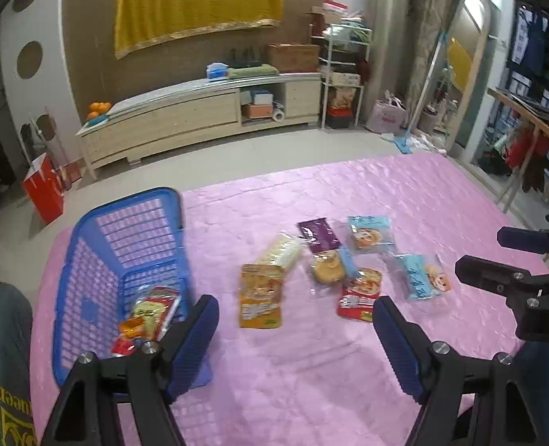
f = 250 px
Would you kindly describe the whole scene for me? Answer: A table with a pink patterned cover holds a blue plastic basket and several small packaged snacks. Black gripper fingers reach in from the edges of the view. Behind the table there is a low cabinet, a white shelf rack and assorted household items.
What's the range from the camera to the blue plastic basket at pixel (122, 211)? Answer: roughly 30.8 cm
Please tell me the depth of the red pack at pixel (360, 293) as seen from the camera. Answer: roughly 32.6 cm
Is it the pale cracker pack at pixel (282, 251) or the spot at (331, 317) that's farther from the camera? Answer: the pale cracker pack at pixel (282, 251)
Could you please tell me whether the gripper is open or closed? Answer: The gripper is open.
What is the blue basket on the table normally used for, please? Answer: Holding or carrying items.
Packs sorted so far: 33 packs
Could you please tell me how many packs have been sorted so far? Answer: 33 packs.
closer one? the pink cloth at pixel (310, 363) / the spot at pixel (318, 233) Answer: the pink cloth
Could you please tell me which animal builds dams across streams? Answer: The beaver.
